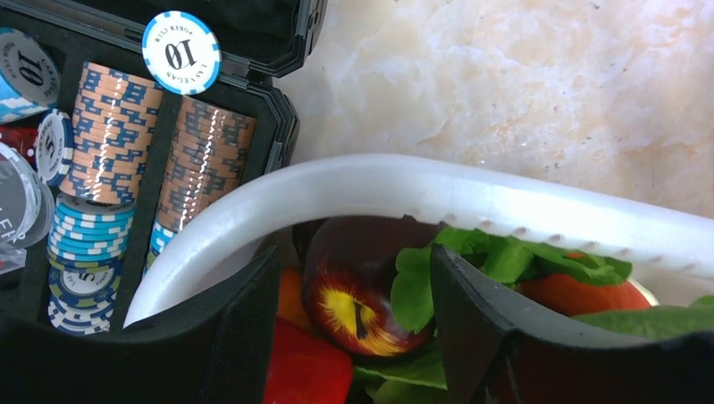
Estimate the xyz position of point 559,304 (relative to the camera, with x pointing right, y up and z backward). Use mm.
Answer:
(88, -45, -166)

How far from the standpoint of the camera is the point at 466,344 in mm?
96

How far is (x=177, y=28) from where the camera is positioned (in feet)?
0.62

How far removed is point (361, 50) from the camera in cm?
25.1

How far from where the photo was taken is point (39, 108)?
0.19 m

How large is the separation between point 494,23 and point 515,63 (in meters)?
0.03

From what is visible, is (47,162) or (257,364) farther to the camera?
(47,162)

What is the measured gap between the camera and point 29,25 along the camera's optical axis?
19.6 cm

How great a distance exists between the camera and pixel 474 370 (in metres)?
0.09

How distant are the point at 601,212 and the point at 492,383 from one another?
0.07 metres

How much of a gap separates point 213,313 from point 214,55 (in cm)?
15.2

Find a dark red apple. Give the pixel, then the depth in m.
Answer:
(358, 293), 0.161 m

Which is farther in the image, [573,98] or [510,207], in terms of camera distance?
[573,98]

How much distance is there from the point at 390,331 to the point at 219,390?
9.5 centimetres

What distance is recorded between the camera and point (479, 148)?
264 millimetres

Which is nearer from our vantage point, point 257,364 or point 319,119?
point 257,364

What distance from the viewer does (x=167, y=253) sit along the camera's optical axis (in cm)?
12.1

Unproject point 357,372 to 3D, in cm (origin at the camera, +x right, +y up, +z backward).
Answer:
(0.0, -8.2, -18.5)
